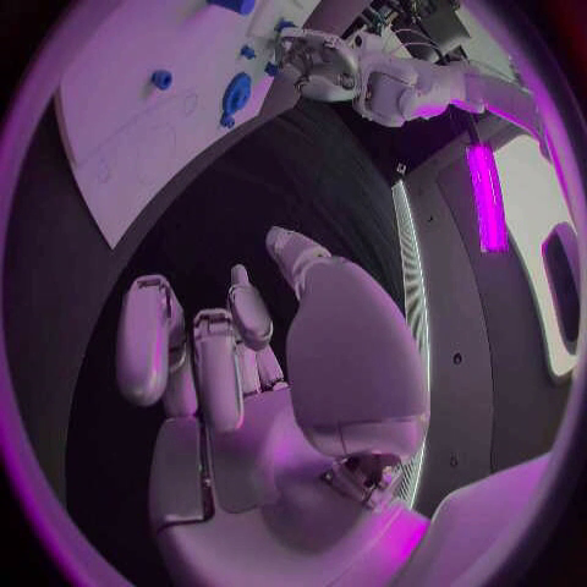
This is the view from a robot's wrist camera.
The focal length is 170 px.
pixel x=197, y=138 range from camera (m) = 0.185
pixel x=213, y=116 range from camera (m) = 0.181
pixel x=220, y=131 range from camera (m) = 0.229
pixel x=396, y=169 range from camera (m) = 2.329
pixel x=376, y=144 range from camera (m) = 2.150
pixel x=174, y=157 range from camera (m) = 0.164
pixel x=231, y=124 camera depth (m) = 0.215
